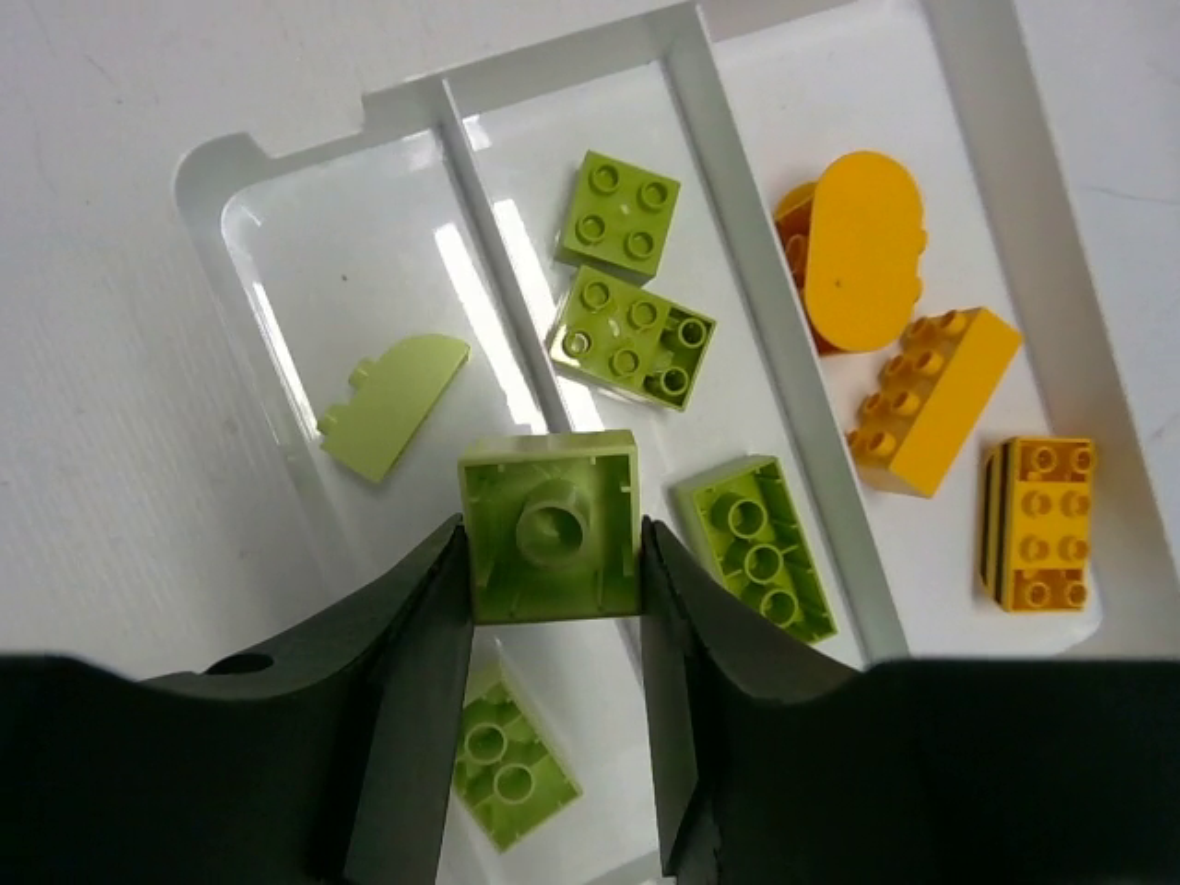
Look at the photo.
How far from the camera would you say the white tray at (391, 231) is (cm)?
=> Its depth is about 23.1 cm.
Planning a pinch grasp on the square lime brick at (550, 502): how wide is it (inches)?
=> Approximately 1.2 in.
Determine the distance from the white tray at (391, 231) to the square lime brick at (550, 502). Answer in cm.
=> About 14.2 cm, straight-line.
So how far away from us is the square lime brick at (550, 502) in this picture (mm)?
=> Its depth is about 128 mm.
